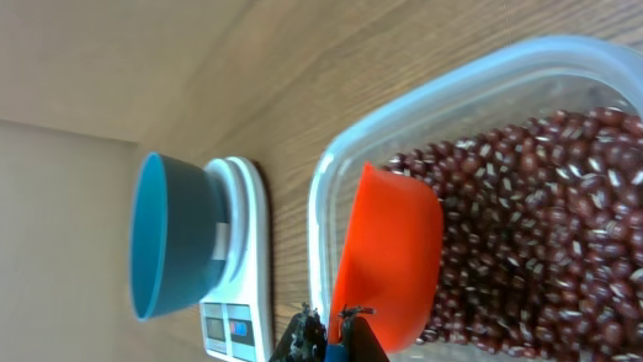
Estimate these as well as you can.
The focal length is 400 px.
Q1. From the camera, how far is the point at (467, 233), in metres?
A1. I'd estimate 0.174 m.

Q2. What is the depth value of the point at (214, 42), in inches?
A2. It's about 24.5 in away.

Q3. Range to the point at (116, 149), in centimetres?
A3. Approximately 113.9 cm.

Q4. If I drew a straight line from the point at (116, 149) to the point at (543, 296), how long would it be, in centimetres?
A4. It's about 119.5 cm.

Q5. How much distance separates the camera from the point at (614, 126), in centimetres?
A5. Approximately 12.9 cm.

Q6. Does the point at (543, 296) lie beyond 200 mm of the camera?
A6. nope

